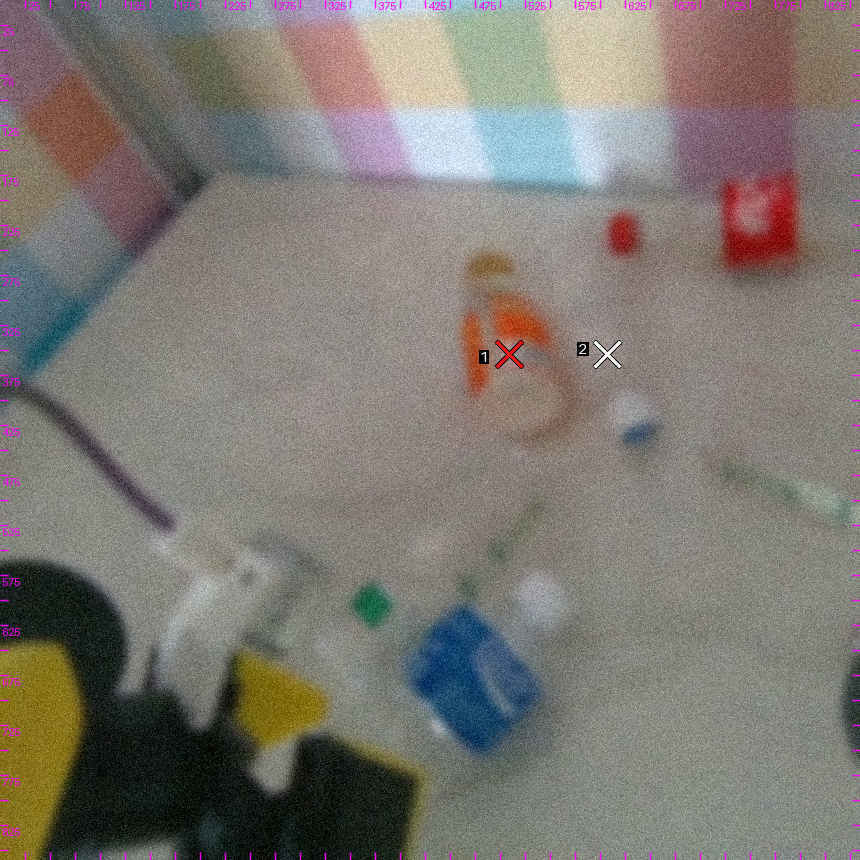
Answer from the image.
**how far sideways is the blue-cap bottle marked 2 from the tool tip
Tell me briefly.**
Estimate: 97 mm right.

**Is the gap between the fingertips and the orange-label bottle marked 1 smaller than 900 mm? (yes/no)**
Yes.

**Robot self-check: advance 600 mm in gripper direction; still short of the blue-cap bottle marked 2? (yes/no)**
No.

